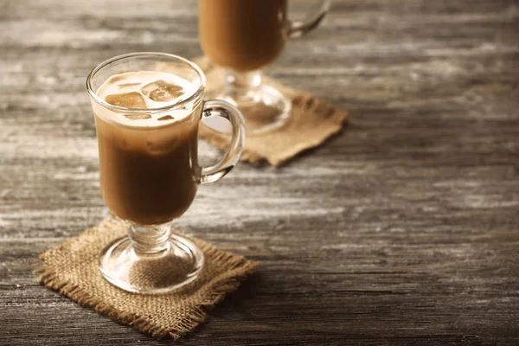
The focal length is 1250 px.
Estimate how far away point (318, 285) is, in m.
0.843
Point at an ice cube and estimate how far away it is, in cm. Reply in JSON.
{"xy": [162, 91], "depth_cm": 80.6}
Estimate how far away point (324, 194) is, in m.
0.943
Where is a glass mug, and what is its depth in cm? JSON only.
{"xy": [156, 170], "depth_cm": 80.2}
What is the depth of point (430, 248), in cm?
88.1
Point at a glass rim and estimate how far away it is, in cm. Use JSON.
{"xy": [145, 110], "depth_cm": 77.0}
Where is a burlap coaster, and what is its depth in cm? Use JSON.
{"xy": [137, 307], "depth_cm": 81.2}
